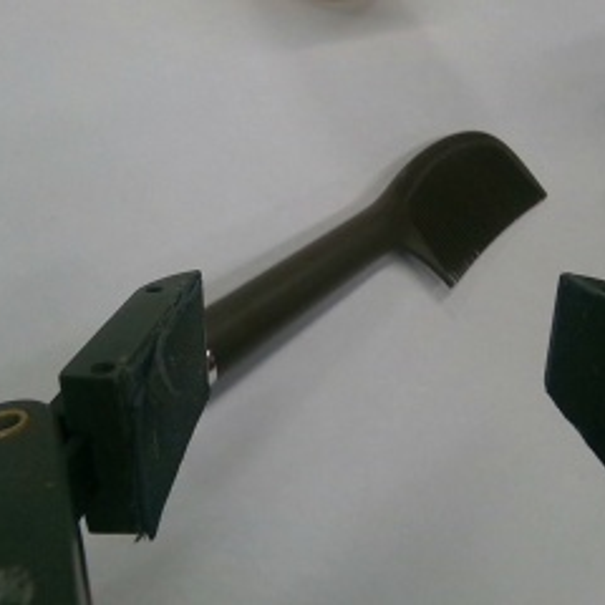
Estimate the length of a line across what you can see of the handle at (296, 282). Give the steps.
Physical span ~ 1.7 cm
Edge pixels: (282, 264), (313, 304)
Apparent span = sqrt((313 - 282)**2 + (304 - 264)**2) = 51 px
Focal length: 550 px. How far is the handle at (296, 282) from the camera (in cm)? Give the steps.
Depth = focal length * physical span / apparent span = 550 * 1.7 / 51 = 18.3 cm
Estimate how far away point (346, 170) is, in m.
0.231
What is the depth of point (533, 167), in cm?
28.9
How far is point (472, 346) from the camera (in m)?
0.216
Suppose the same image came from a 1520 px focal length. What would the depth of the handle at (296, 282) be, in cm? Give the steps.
Depth = focal length * physical span / apparent span = 1520 * 1.7 / 51 = 50.7 cm
